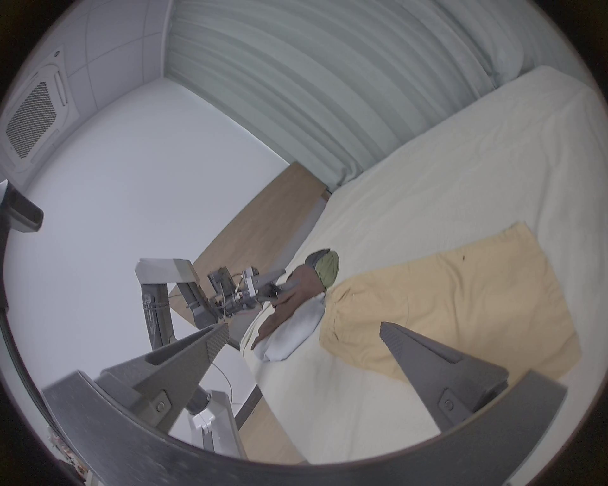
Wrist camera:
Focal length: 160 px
Operator: Quick one: depth of point (x=281, y=165)?
1. 5.26m 2. 1.43m 3. 2.74m
Robot: 2. 1.43m
Operator: For point (x=447, y=199) and point (x=195, y=176), which is farther from the camera?
1. point (x=447, y=199) 2. point (x=195, y=176)
Robot: 2. point (x=195, y=176)
Operator: What's nearer the camera in this picture, point (x=406, y=368) or point (x=254, y=196)?
1. point (x=406, y=368) 2. point (x=254, y=196)
Robot: 1. point (x=406, y=368)
Operator: Let me know the depth of point (x=319, y=169).
1. 2.91m 2. 1.35m
Robot: 2. 1.35m
